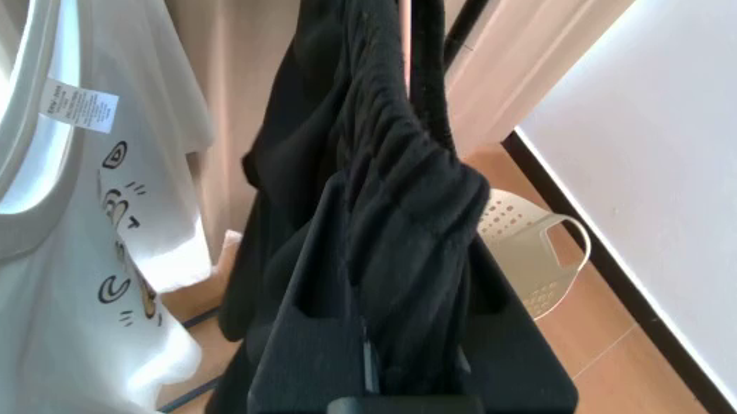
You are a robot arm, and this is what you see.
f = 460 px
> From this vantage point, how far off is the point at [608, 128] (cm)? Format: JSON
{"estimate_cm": 139.5}
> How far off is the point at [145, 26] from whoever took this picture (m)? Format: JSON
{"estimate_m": 0.402}
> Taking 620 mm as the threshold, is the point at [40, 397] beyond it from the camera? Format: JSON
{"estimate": false}
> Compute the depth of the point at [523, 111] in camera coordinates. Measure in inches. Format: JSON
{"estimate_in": 62.4}
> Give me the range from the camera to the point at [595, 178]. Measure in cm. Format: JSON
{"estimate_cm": 149.4}
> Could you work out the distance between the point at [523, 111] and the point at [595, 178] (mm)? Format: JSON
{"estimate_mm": 318}
